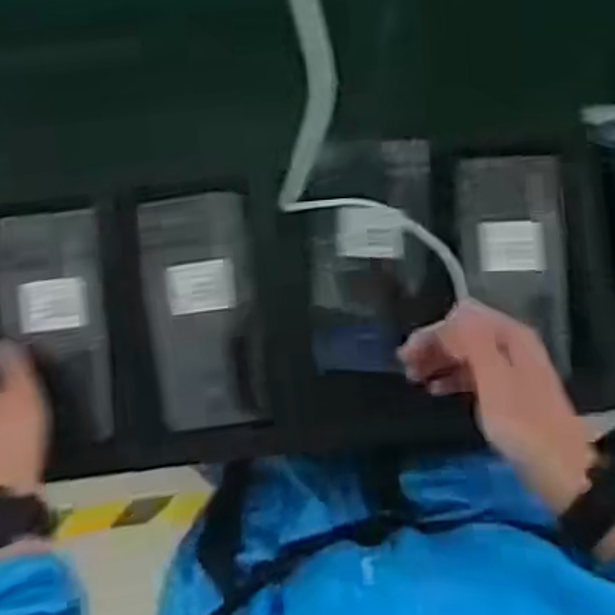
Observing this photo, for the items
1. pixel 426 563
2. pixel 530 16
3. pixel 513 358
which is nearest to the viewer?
pixel 426 563

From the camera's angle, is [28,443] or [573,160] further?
[573,160]

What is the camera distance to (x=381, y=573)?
488 millimetres

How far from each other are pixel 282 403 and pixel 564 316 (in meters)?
0.217

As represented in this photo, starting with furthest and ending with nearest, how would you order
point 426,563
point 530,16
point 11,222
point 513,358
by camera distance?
point 530,16 → point 11,222 → point 513,358 → point 426,563

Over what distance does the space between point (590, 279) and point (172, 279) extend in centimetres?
30.9

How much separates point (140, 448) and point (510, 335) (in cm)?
28.0

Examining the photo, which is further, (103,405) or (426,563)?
(103,405)

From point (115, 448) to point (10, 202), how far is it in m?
0.195

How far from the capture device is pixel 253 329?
66.5cm

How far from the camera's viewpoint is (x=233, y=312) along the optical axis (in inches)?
26.12

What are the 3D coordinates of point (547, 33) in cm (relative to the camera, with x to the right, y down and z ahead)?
(23.2, -26.4, 82.8)

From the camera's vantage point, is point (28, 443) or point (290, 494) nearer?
point (28, 443)

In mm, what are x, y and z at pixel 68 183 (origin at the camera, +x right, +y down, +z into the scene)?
(-182, -94, 657)

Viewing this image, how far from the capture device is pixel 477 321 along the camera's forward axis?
563 millimetres

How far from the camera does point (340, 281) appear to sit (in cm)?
65.2

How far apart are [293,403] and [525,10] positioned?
17.37 inches

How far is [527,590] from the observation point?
0.443 metres

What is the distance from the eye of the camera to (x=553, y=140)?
64.0 cm

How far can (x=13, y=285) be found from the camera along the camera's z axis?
63.9 cm

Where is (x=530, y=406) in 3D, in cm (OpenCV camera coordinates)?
(13.1, 5.7, 53.4)

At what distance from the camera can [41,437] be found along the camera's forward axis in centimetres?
57.5

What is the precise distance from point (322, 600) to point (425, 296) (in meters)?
0.234
